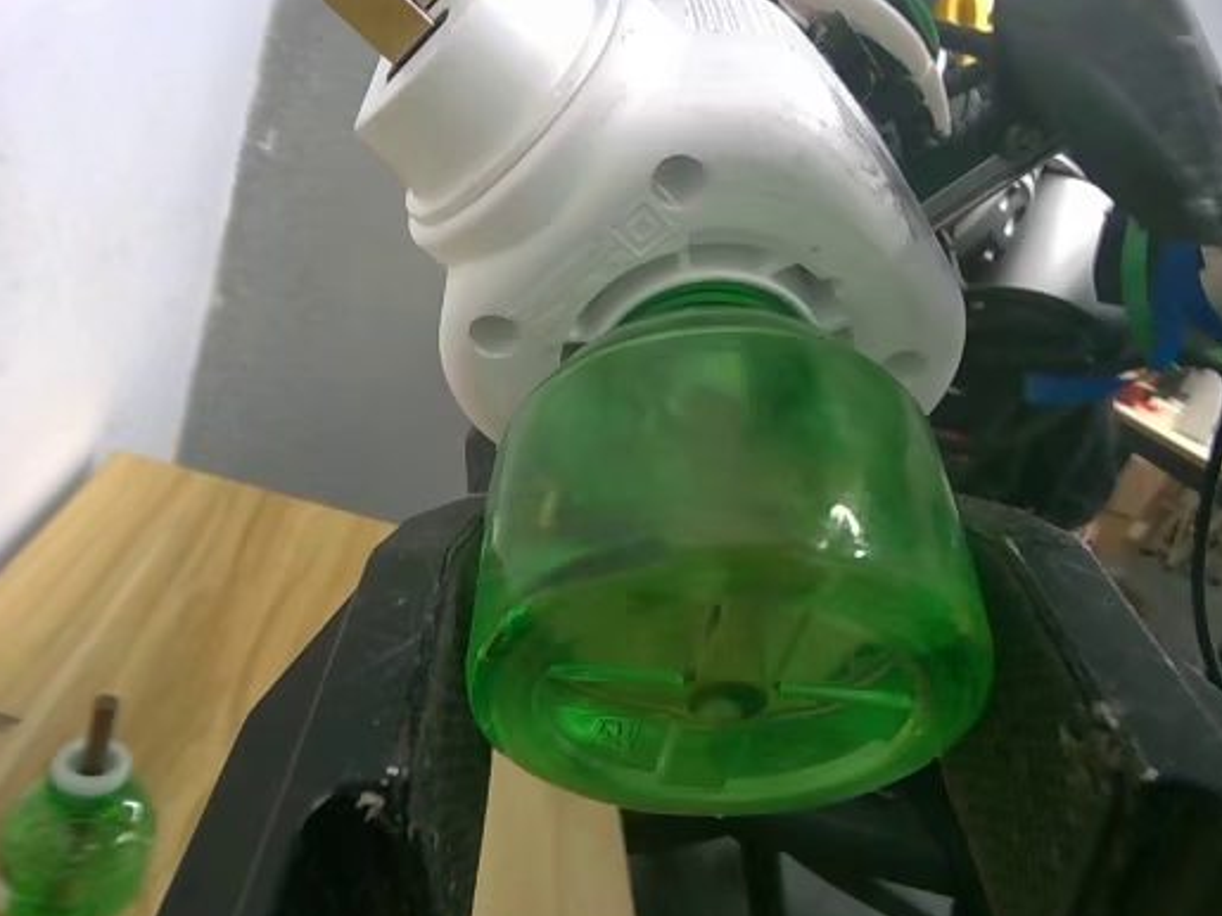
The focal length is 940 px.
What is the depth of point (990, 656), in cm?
7.3
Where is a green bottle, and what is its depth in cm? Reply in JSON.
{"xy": [65, 834], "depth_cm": 27.9}
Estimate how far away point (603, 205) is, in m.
0.09
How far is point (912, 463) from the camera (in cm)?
7.7
